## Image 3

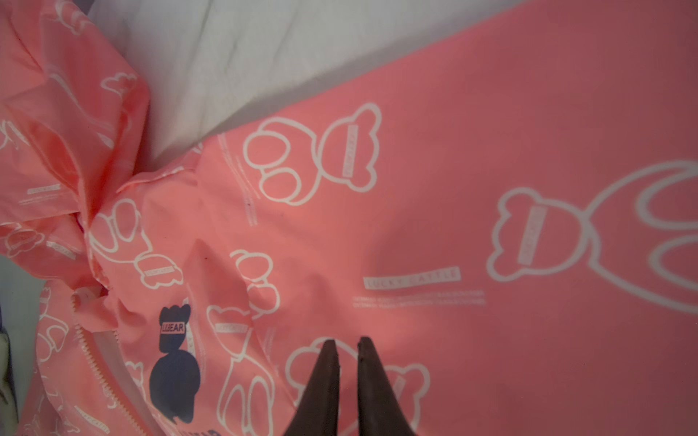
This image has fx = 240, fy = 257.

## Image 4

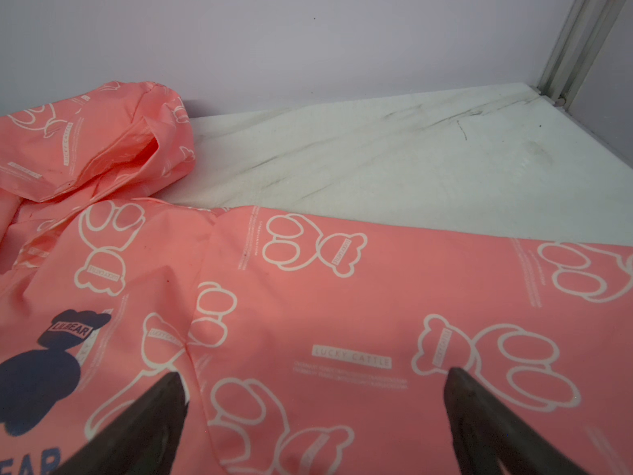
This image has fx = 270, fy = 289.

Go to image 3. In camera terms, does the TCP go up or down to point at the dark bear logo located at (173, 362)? Down
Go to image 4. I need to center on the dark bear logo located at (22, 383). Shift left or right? Left
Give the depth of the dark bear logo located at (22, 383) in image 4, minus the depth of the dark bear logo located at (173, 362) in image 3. -2.6 cm
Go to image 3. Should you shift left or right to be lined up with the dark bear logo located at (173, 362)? Left
